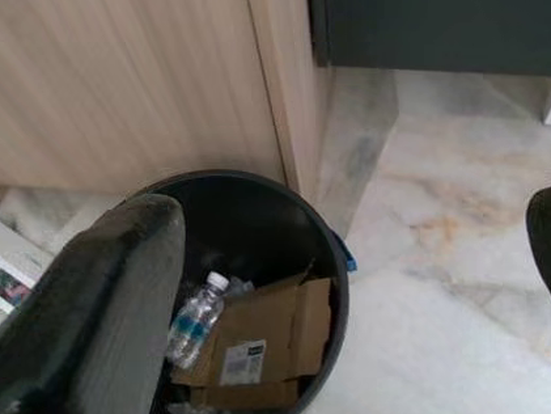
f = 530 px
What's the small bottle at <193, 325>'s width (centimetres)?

~4.9 cm

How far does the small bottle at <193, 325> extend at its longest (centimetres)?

~12.8 cm

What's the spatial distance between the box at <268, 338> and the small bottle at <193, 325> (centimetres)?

~14.8 cm

